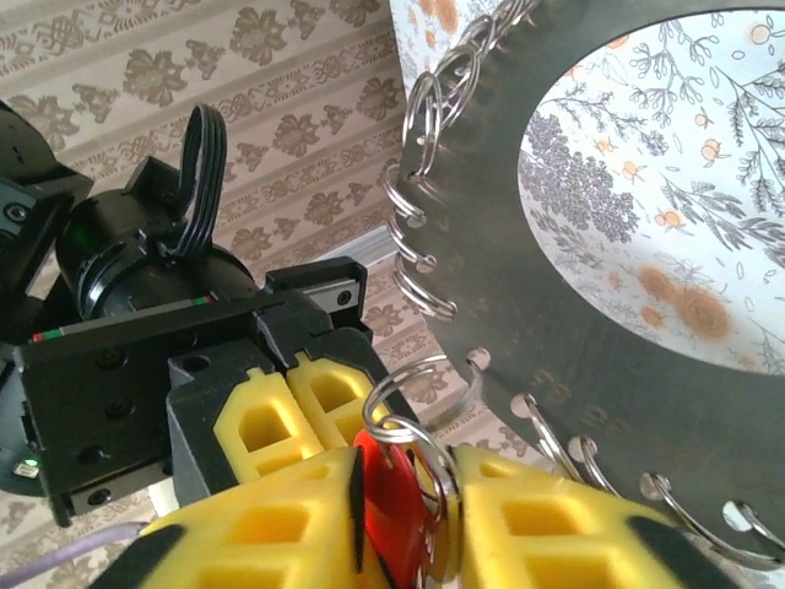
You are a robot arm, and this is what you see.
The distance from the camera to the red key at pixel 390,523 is 9 cm.
